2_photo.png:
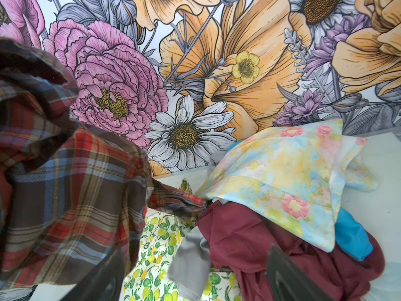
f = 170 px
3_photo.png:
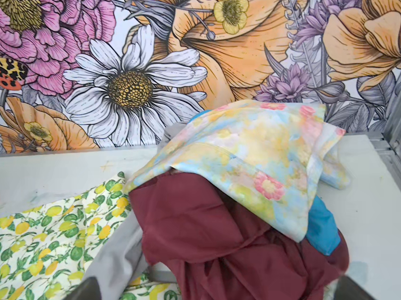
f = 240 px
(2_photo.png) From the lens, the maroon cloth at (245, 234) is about 29.3 cm away.
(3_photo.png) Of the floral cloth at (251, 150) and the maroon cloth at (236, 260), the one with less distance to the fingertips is the maroon cloth.
